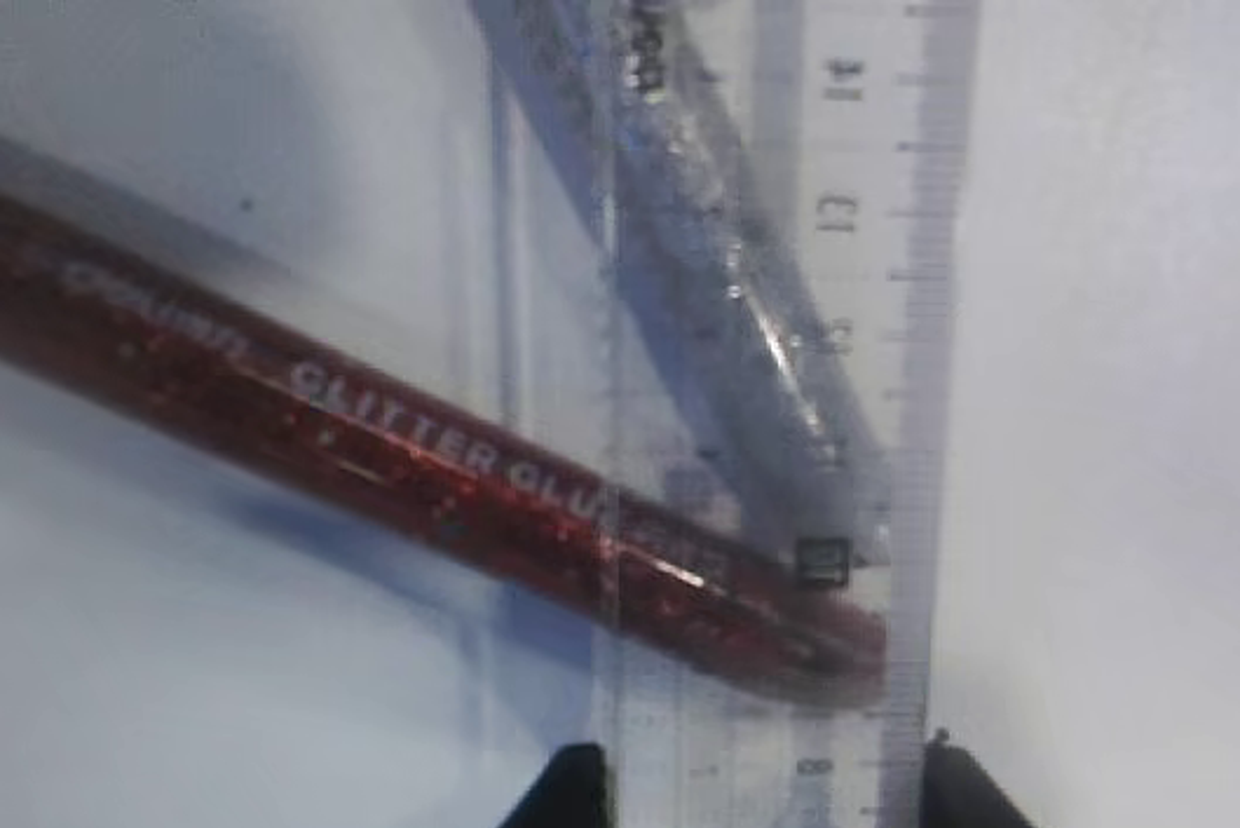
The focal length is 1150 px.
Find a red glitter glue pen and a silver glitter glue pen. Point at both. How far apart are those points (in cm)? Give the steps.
Red glitter glue pen: at (437, 470), depth ≈ 11.0 cm
Silver glitter glue pen: at (697, 224), depth ≈ 10.3 cm
Gap in the image plane ≈ 3.3 cm
Depth gap = 11.0 − 10.3 = 0.7 cm
Straight-line distance = √(gap in the image plane² + depth gap²) = √(3.3² + 0.7²) = 3.4 cm
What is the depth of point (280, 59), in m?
0.11
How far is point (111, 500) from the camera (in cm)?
11.9
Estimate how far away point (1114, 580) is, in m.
0.13
